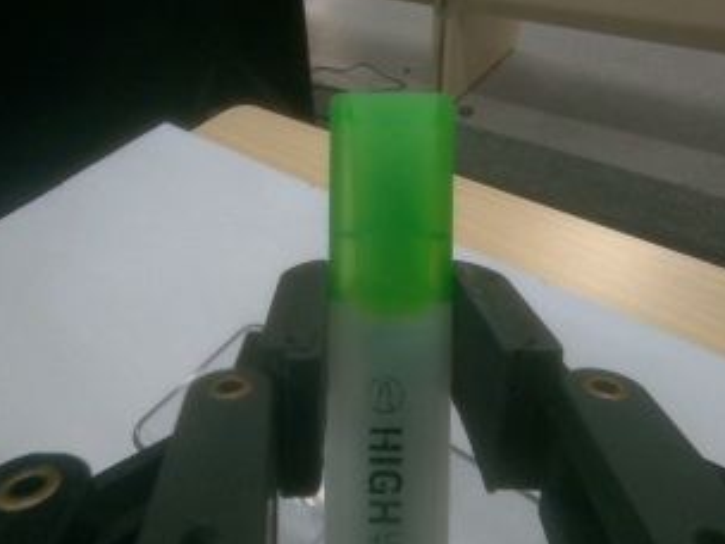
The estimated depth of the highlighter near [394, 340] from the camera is 0.086 m.
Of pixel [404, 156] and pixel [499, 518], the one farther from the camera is pixel [499, 518].
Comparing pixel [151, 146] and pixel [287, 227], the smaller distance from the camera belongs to pixel [287, 227].
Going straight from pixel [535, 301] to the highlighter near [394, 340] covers 0.268 m.
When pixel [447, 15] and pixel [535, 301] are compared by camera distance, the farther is pixel [447, 15].
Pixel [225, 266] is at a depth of 0.372 m.
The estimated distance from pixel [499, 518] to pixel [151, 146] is 0.433 m.
